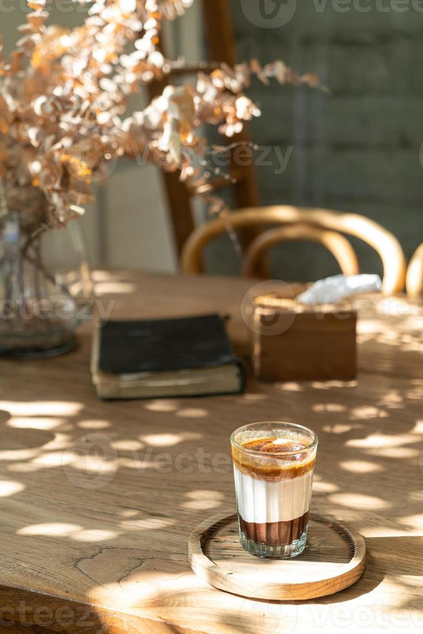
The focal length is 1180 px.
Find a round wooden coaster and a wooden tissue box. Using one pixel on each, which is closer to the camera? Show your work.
Round wooden coaster: at (277, 576), depth ~ 101.3 cm
Wooden tissue box: at (303, 341), depth ~ 139.4 cm
Depths: 101.3 < 139.4
Answer: round wooden coaster
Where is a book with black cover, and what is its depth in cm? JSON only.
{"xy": [164, 358], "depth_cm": 139.4}
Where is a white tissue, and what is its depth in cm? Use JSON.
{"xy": [339, 288], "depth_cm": 140.5}
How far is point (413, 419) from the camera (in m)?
1.297
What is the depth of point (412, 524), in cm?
109.2
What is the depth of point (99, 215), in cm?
259.5
